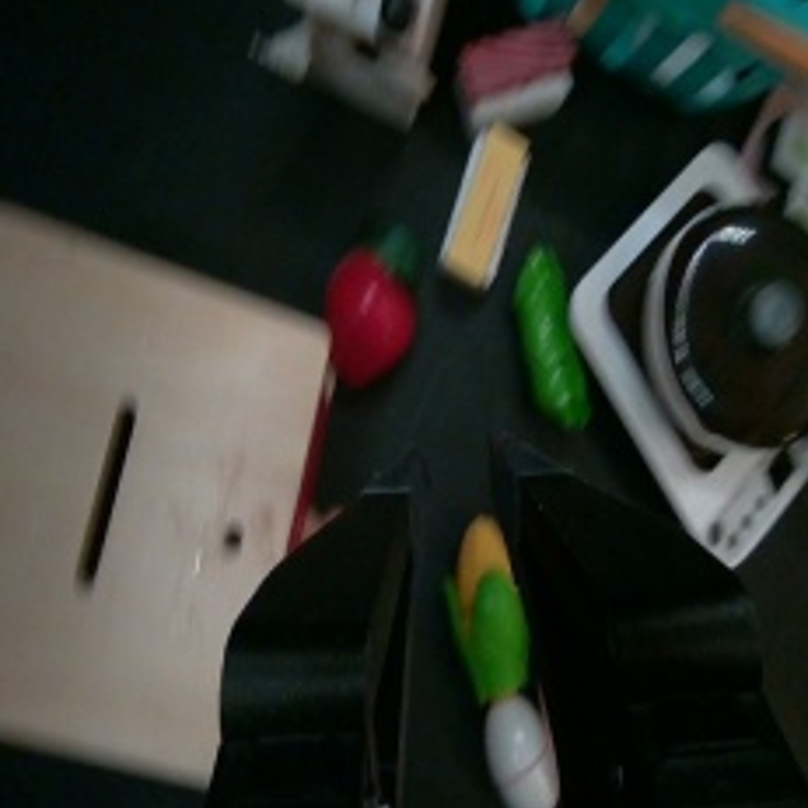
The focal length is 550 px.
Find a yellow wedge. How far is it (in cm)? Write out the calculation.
Position in the image: (487, 201)
Opposite edges: (459, 196), (512, 212)
Apparent size = √((512 - 459)² + (212 - 196)²) = 55 px
Real size ≈ 3.4 cm
Distance = focal length × real size / apparent size = 550 × 3.4 / 55 = 34.0 cm
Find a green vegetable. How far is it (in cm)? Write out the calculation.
Position in the image: (550, 337)
Opposite edges: (522, 345), (567, 335)
Apparent size = √((567 - 522)² + (345 - 335)²) = 46 px
Real size ≈ 2.7 cm
Distance = focal length × real size / apparent size = 550 × 2.7 / 46 = 32.3 cm
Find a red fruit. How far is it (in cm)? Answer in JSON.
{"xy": [376, 313], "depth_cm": 29.6}
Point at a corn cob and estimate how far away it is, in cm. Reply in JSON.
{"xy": [487, 613], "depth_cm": 29.4}
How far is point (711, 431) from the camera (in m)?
0.30
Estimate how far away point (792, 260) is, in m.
0.30
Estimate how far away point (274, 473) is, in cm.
21.5
